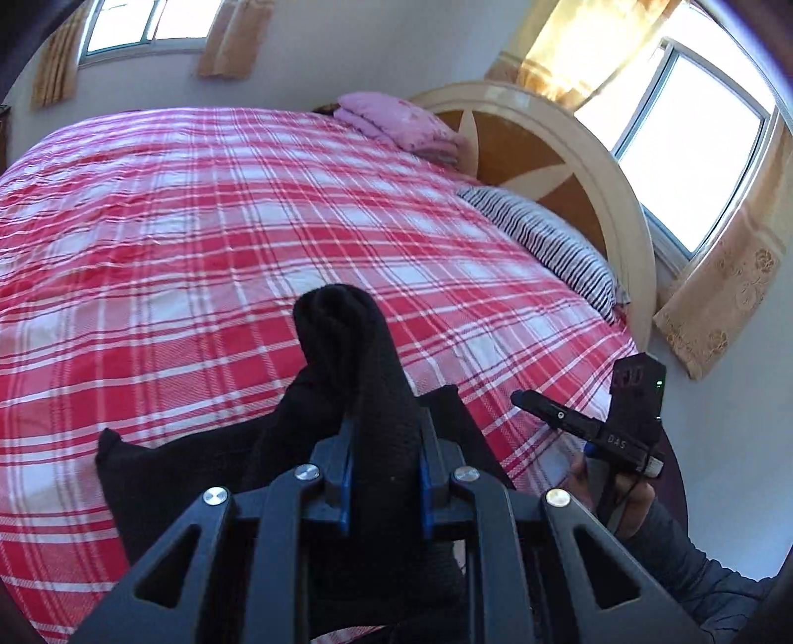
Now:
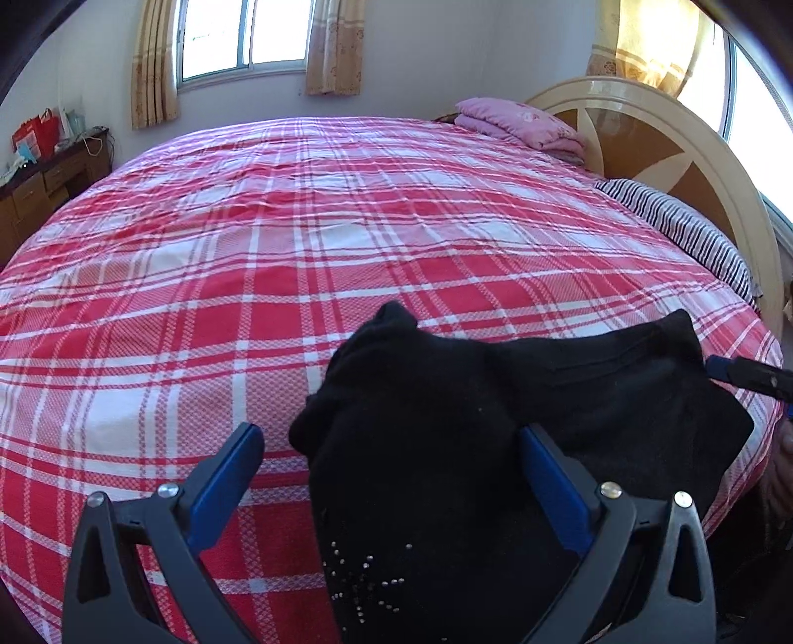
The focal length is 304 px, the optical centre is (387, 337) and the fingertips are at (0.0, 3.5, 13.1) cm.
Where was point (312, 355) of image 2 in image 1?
[144, 433]
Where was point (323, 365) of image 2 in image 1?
[151, 442]
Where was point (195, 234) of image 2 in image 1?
[59, 304]
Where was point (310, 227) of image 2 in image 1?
[143, 296]
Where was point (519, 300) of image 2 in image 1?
[296, 367]
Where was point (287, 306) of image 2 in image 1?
[125, 388]
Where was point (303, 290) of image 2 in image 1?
[135, 371]
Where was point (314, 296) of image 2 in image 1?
[143, 376]
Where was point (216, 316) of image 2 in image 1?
[82, 401]
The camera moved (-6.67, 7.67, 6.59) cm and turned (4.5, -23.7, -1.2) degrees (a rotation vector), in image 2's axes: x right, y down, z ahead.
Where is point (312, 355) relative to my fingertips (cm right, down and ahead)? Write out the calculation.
Match in image 1: (144, 433)
Lens distortion: too large to triangulate
Depth ≈ 16.0 cm
Right of the camera = (x - centre x) · depth / focal length = (312 - 387) · 16.0 / 304 = -3.9 cm
Down from the camera = (y - centre y) · depth / focal length = (355 - 337) · 16.0 / 304 = 0.9 cm
Offset = (right, down, depth) - fingertips = (-3.9, 0.9, 16.0) - (0.0, 3.5, 13.1) = (-3.9, -2.6, 2.9) cm
If I closed now, would that point be between the fingertips? no
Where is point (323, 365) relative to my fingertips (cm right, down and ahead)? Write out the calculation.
Match in image 1: (151, 442)
Lens distortion: too large to triangulate
Depth ≈ 15.7 cm
Right of the camera = (x - centre x) · depth / focal length = (323 - 387) · 15.7 / 304 = -3.3 cm
Down from the camera = (y - centre y) · depth / focal length = (365 - 337) · 15.7 / 304 = 1.4 cm
Offset = (right, down, depth) - fingertips = (-3.3, 1.4, 15.7) - (0.0, 3.5, 13.1) = (-3.3, -2.1, 2.6) cm
If I closed now, would that point be between the fingertips? no
